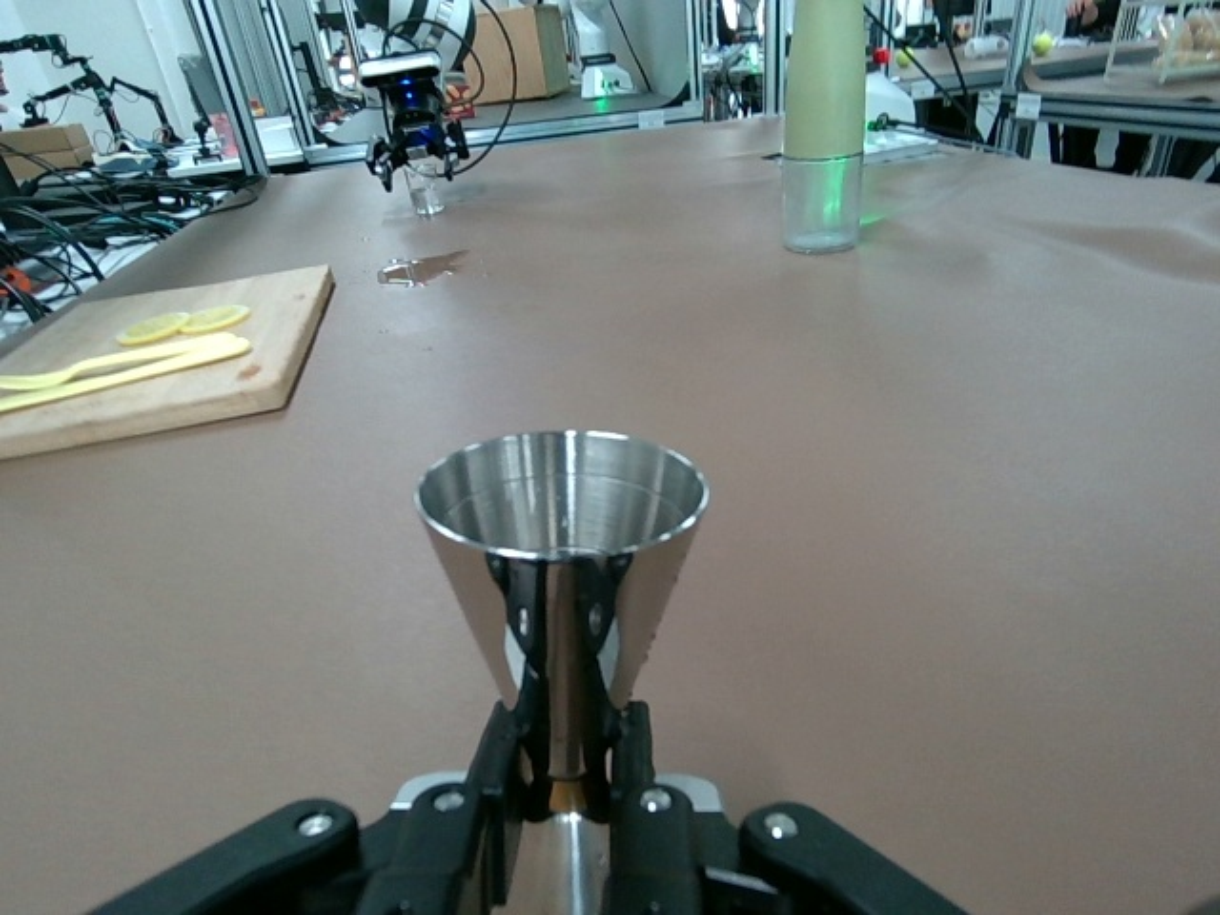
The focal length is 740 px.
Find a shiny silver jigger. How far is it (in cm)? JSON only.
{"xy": [561, 532], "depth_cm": 14.9}
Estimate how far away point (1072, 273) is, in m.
0.57
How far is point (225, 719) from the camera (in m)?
0.25
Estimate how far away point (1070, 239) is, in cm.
64.4
